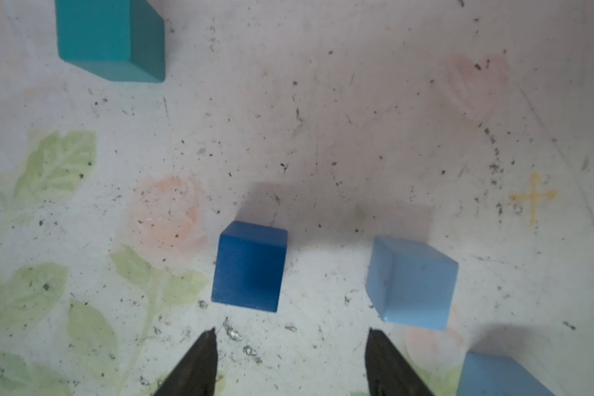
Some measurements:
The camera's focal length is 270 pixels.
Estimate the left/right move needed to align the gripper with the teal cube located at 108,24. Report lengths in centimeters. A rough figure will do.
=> left 7 centimeters
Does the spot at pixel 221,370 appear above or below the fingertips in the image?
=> below
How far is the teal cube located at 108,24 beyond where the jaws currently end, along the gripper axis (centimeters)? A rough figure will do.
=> 6 centimeters
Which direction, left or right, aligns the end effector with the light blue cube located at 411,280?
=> right
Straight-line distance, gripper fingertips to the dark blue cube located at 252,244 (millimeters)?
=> 41 millimeters
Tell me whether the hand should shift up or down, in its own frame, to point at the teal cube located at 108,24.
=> up
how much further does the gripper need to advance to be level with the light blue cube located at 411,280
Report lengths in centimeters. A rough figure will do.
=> 3 centimeters
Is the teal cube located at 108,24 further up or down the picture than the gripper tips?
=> up
